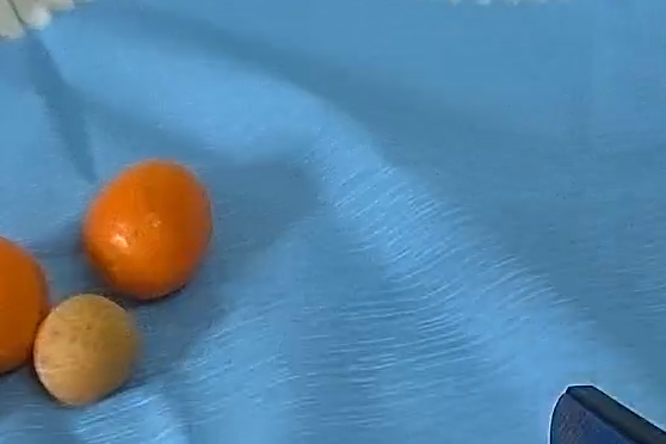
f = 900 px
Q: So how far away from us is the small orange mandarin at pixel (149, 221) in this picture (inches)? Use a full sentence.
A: The distance from the camera to the small orange mandarin at pixel (149, 221) is 9.6in.
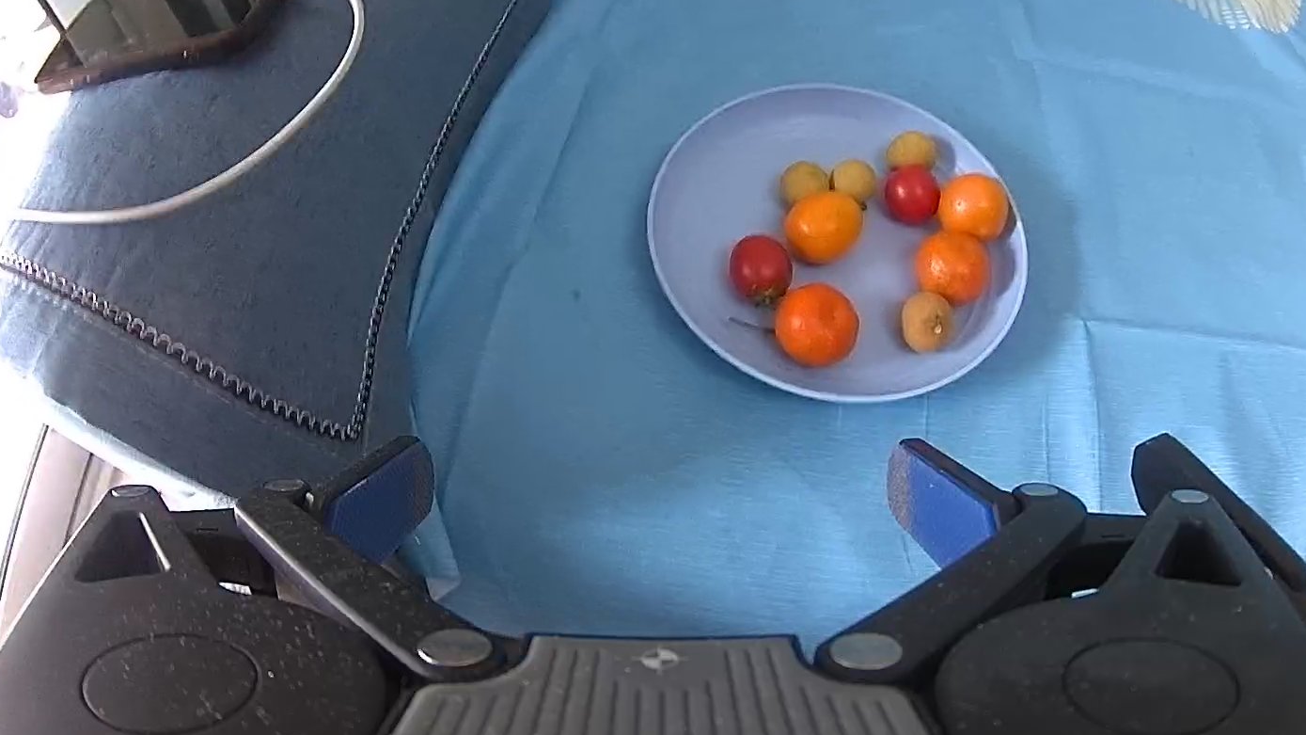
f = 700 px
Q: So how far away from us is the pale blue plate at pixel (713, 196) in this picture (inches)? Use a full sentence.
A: The distance from the camera to the pale blue plate at pixel (713, 196) is 14.7in.
